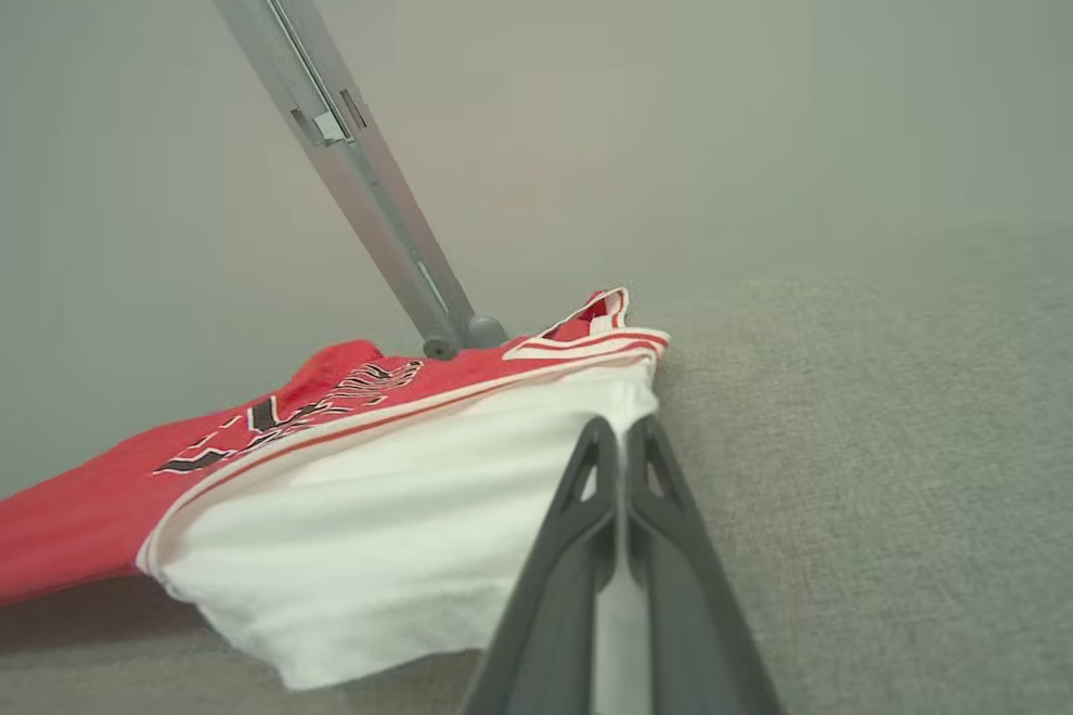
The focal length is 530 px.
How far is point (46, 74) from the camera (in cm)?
43.5
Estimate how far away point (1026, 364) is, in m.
0.195
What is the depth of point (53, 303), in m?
0.561
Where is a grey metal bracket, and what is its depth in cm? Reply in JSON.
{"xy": [293, 28], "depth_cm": 43.4}
